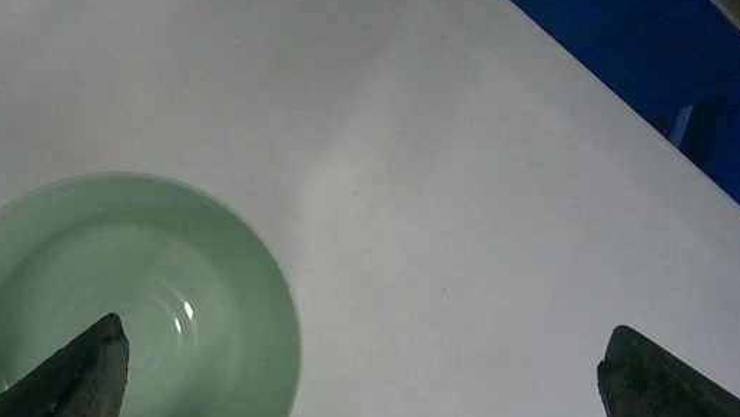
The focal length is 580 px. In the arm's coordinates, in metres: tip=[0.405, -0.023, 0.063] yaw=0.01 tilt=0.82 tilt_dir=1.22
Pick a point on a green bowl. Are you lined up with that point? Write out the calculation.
Green bowl: at (169, 347)
Where the gripper would land if lowered vertically: (212, 338)
Offset right in the picture ≈ -0.016 m
Offset up in the picture ≈ -0.005 m
Picture right, in the arm's axes = (cos(yaw), sin(yaw)) = (cos(0.01), sin(0.01)) = (1.000, 0.010)
Picture up, in the arm's axes = (-sin(yaw), cos(yaw)) = (-0.010, 1.000)
Move = offset right × picture right + offset up × picture up = -0.016 × (1.000, 0.010) + (-0.005) × (-0.010, 1.000) = (-0.016, -0.005) m
Goal = tip + move = (0.405, -0.023) + (-0.016, -0.005) = (0.389, -0.028) m
Distance to move = √((-0.016)² + (-0.005)²) = 0.017 m
Lined up (within 0.02 m)? 0.017 < 0.02, so yes
